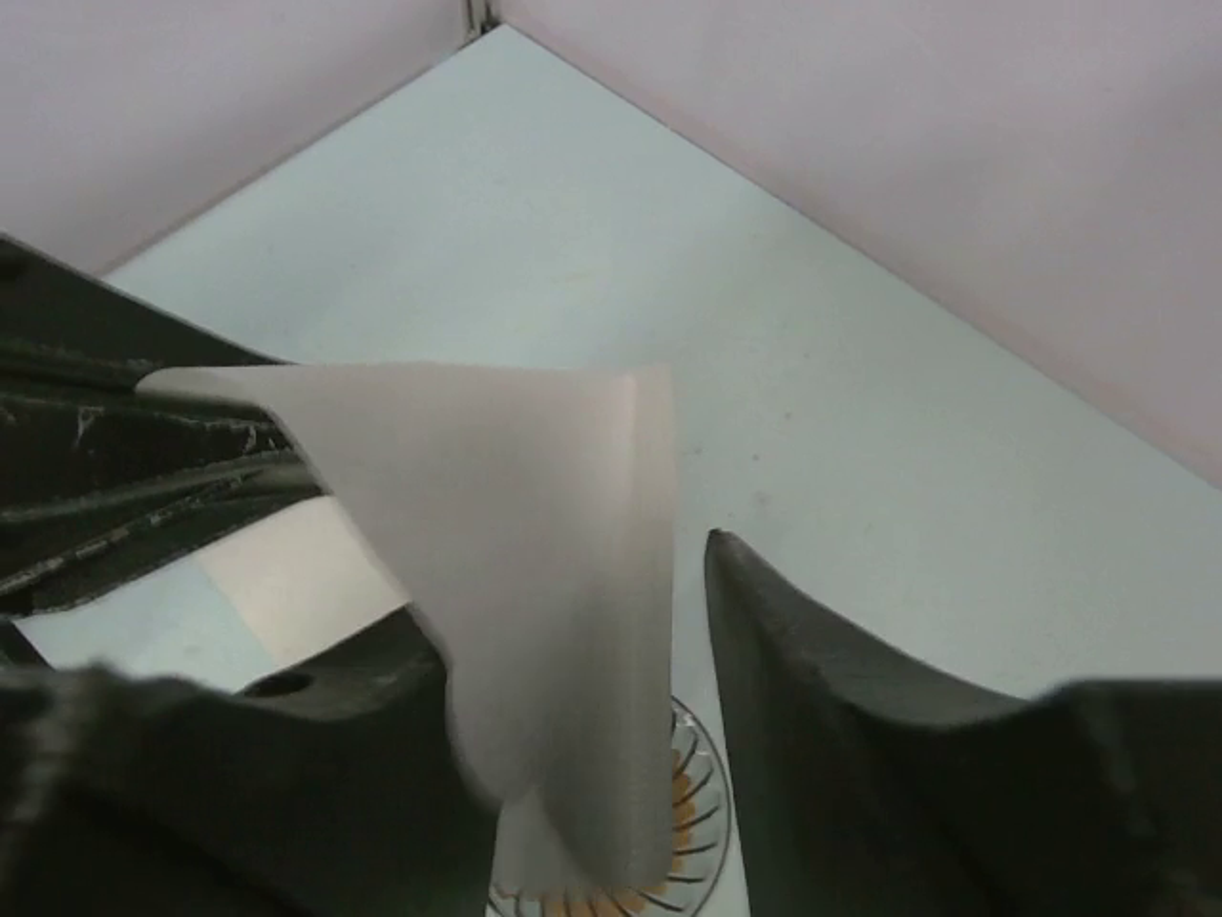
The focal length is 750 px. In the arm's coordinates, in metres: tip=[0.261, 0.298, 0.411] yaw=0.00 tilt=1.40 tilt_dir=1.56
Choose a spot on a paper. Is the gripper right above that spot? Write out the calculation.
Paper: at (451, 467)
Going straight down, the gripper lands at: (592, 778)
Error right in the picture ≈ -0.028 m
Error up in the picture ≈ 0.002 m
Picture right, in the arm's axes = (cos(yaw), sin(yaw)) = (cos(0.00), sin(0.00)) = (1.000, 0.000)
Picture up, in the arm's axes = (-sin(yaw), cos(yaw)) = (0.000, 1.000)
Move = error right × picture right + error up × picture up = -0.028 × (1.000, 0.000) + 0.002 × (0.000, 1.000) = (-0.028, 0.002) m
New position = tip + move = (0.261, 0.298) + (-0.028, 0.002) = (0.233, 0.300) m
Length of the move = √((-0.028)² + 0.002²) = 0.028 m
Lined up (within 0.02 m)? 0.028 ≥ 0.02, so no
